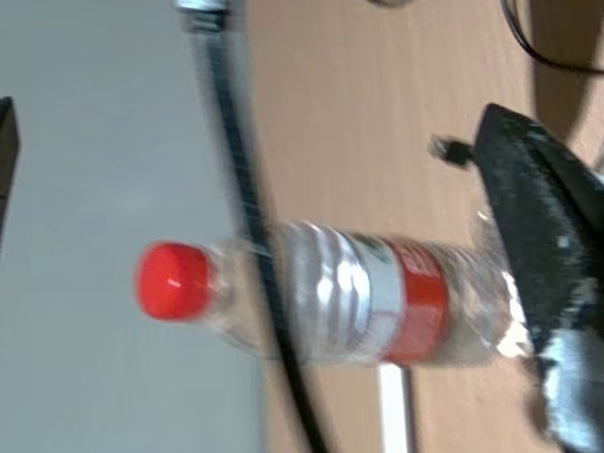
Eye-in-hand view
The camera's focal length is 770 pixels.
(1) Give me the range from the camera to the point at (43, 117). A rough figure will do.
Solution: 54 cm from the camera.
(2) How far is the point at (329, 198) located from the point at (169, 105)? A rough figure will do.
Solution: Looks like 16 cm.
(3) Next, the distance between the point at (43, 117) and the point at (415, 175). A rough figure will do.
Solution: approx 27 cm
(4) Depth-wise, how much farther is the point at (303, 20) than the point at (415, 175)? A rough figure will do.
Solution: Around 11 cm, I think.
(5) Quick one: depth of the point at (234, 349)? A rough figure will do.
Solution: Maybe 61 cm.
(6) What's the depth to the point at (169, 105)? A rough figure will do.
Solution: 62 cm from the camera.
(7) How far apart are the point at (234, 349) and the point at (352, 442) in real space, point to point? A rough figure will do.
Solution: About 12 cm, straight-line.
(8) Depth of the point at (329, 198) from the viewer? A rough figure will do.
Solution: 58 cm, roughly.
